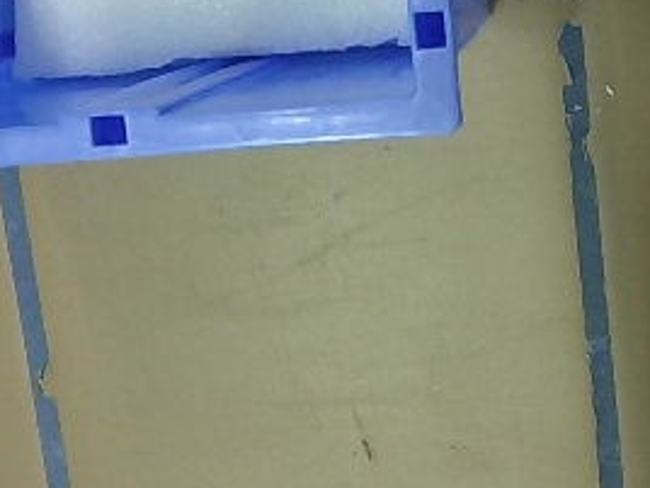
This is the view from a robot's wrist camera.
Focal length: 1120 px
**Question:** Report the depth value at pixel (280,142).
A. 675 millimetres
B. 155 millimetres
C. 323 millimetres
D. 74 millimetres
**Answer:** C.

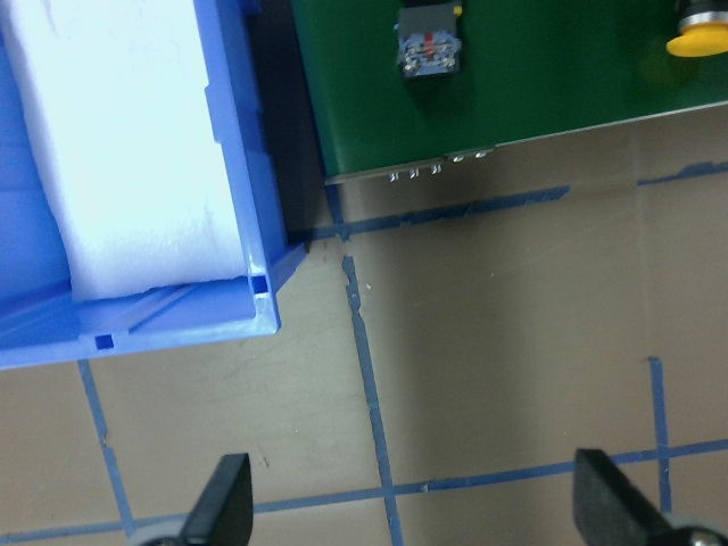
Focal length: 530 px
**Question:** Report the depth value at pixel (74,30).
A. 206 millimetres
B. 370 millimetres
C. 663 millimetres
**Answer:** B.

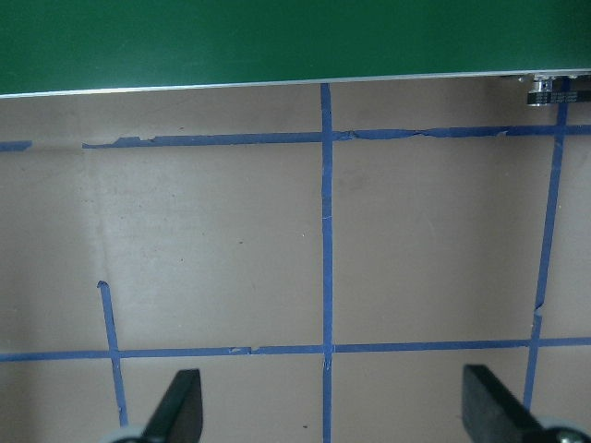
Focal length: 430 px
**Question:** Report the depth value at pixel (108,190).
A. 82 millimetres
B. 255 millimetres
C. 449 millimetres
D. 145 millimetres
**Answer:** C.

